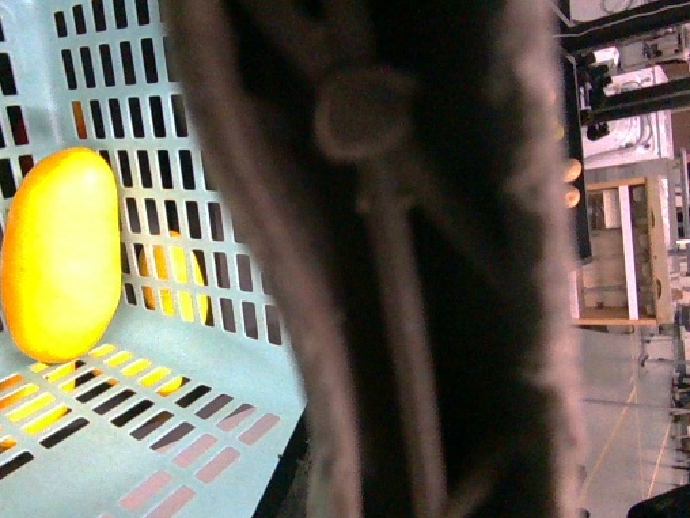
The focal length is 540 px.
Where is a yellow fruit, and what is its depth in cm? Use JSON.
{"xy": [61, 244], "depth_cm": 28.5}
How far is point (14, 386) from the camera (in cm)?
30.6
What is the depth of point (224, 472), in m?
0.245
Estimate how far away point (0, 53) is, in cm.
29.6
